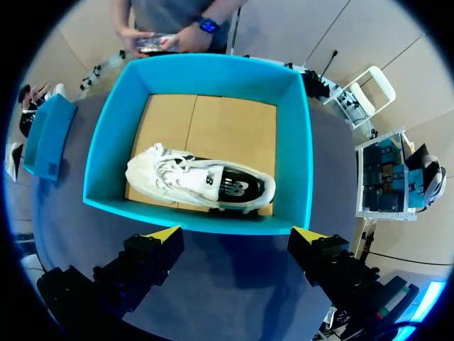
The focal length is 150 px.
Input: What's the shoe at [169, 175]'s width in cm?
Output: 6.9 centimetres
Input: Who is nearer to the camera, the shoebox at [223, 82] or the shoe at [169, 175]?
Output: the shoe
